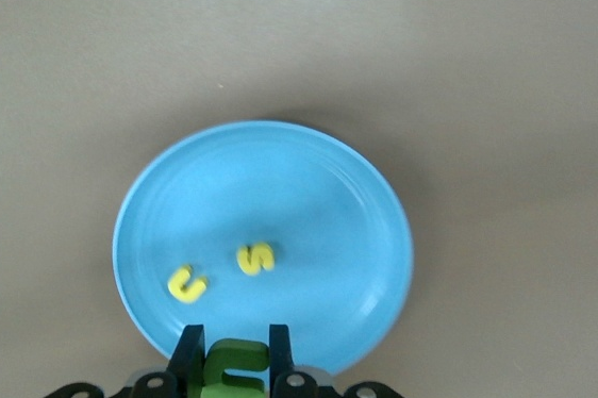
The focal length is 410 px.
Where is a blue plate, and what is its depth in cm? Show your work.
Pixel: (284, 185)
Endpoints: (115, 228), (412, 257)
Apparent size = sqrt((412 - 115)^2 + (257 - 228)^2) = 298 px
True size ≈ 19.3 cm
Distance from the camera = focal length * true size / apparent size = 410 * 19.3 / 298 = 26.6 cm
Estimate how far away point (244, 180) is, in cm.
27.5
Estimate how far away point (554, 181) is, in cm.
27.7
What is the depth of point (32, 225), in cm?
29.4
